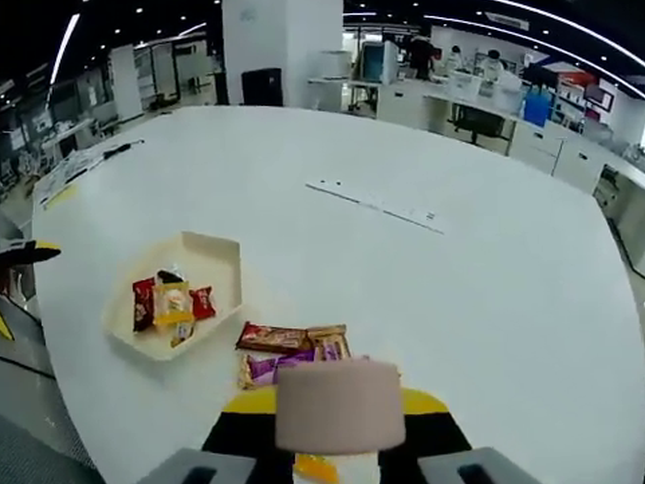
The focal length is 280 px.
Query: how far point (x=445, y=416) from point (x=431, y=132)
(in cm)
Result: 291.7
Query: Can you tell me which is farther away, point (x=445, y=416) or point (x=137, y=259)?
Result: point (x=137, y=259)
Query: How far back from the lens is point (x=361, y=477), in cm?
Result: 17.6
Query: camera to point (x=431, y=132) distance pls
(in cm)
Result: 253.6
Query: what is distance of point (x=164, y=86) to the camera
(in cm)
Result: 480.8
Query: How far off is point (x=121, y=153) from whoever took this picture, in cm?
Result: 97.8
Query: camera to point (x=329, y=31) distance pls
(in cm)
Result: 271.4
